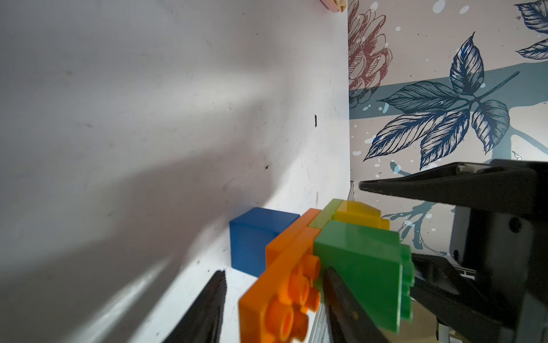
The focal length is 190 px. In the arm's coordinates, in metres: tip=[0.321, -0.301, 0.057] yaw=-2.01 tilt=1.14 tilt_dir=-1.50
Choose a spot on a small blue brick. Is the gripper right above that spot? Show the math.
Small blue brick: at (255, 227)
Going straight down, the gripper lands at: (273, 276)
Error right in the image ≈ 0.017 m (measured in the arm's xy plane; from this camera angle, the point appears left of the landing spot)
Error up in the image ≈ 0.015 m
Image right, in the arm's axes = (cos(yaw), sin(yaw)) = (cos(-2.01), sin(-2.01)) = (-0.425, -0.905)
Image up, in the arm's axes = (-sin(yaw), cos(yaw)) = (0.905, -0.425)
Move = error right × image right + error up × image up = 0.017 × (-0.425, -0.905) + 0.015 × (0.905, -0.425) = (0.006, -0.022) m
Target = tip + move = (0.321, -0.301) + (0.006, -0.022) = (0.327, -0.323) m
Length of the move = √(0.006² + (-0.022)²) = 0.023 m
Lined up (within 0.02 m)? 0.023 ≥ 0.02, so no
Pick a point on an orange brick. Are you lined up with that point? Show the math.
Orange brick: at (282, 241)
Going straight down, the gripper lands at: (273, 276)
Error right in the image ≈ 0.004 m
Error up in the image ≈ 0.016 m
Image right, in the arm's axes = (cos(yaw), sin(yaw)) = (cos(-2.01), sin(-2.01)) = (-0.425, -0.905)
Image up, in the arm's axes = (-sin(yaw), cos(yaw)) = (0.905, -0.425)
Move = error right × image right + error up × image up = 0.004 × (-0.425, -0.905) + 0.016 × (0.905, -0.425) = (0.013, -0.010) m
Target = tip + move = (0.321, -0.301) + (0.013, -0.010) = (0.334, -0.311) m
Length of the move = √(0.013² + (-0.010)²) = 0.016 m
Lined up (within 0.02 m)? 0.016 < 0.02, so yes
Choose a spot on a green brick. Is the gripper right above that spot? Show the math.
Green brick: at (366, 254)
Going straight down, the gripper lands at: (273, 276)
Error right in the image ≈ 0.008 m
Error up in the image ≈ 0.015 m
Image right, in the arm's axes = (cos(yaw), sin(yaw)) = (cos(-2.01), sin(-2.01)) = (-0.425, -0.905)
Image up, in the arm's axes = (-sin(yaw), cos(yaw)) = (0.905, -0.425)
Move = error right × image right + error up × image up = 0.008 × (-0.425, -0.905) + 0.015 × (0.905, -0.425) = (0.010, -0.014) m
Target = tip + move = (0.321, -0.301) + (0.010, -0.014) = (0.331, -0.315) m
Length of the move = √(0.010² + (-0.014)²) = 0.017 m
Lined up (within 0.02 m)? 0.017 < 0.02, so yes
